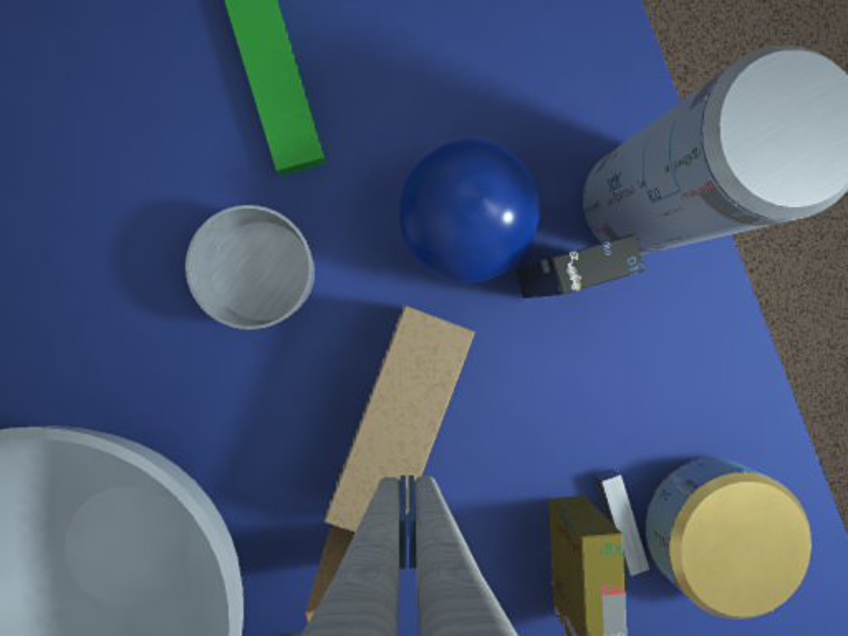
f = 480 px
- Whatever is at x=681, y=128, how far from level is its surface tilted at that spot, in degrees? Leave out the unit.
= 90
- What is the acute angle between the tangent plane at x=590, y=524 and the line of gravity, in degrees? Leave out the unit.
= 0
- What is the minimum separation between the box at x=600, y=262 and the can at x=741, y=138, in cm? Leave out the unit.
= 1.3
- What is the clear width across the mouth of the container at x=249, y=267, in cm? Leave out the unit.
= 6.3
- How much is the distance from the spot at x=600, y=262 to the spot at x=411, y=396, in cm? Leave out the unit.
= 11.4
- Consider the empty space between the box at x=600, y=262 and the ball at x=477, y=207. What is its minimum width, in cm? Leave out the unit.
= 0.7
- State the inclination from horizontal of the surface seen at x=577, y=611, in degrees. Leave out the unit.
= 89
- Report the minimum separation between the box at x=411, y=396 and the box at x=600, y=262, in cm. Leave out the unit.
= 4.1
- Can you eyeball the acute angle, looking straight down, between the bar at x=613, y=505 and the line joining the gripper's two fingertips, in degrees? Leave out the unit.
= 73
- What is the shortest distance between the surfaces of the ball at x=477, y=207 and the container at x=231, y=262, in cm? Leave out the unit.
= 5.0
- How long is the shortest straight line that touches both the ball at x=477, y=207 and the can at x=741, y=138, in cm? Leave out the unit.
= 4.0
